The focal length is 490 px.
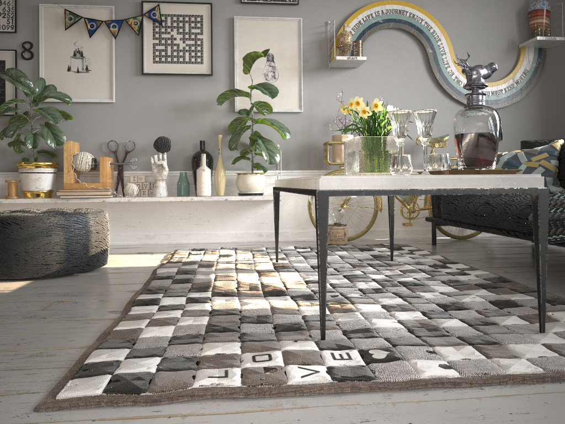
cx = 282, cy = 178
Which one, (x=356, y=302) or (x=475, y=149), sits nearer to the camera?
(x=475, y=149)

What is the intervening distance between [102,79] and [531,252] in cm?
349

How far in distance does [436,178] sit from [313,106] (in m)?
2.78

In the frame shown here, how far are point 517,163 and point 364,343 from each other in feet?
7.35

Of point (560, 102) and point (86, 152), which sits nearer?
point (86, 152)

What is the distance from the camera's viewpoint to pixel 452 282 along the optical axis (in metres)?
2.30

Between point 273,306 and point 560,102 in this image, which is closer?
point 273,306

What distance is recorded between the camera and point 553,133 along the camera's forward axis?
4.43 meters

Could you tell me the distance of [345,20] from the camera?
4230 mm

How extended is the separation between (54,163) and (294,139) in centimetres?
191

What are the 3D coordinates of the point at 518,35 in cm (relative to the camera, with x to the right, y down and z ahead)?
(213, -129, 440)

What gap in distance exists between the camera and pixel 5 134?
3.50 metres

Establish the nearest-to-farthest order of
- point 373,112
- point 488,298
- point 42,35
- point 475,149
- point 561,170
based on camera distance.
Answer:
point 475,149 → point 488,298 → point 373,112 → point 561,170 → point 42,35

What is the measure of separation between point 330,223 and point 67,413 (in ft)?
9.22

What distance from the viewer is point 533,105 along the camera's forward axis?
441cm

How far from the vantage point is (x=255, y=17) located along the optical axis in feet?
13.5

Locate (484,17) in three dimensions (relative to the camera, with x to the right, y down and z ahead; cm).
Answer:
(181, -144, 437)

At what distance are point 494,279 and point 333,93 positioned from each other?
2.32m

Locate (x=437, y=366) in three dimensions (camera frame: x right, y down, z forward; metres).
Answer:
(0.39, 0.47, 1.22)

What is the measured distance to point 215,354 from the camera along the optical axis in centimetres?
133

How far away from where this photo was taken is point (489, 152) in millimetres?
1603

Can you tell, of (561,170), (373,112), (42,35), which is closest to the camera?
(373,112)

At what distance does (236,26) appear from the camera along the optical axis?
4104 mm
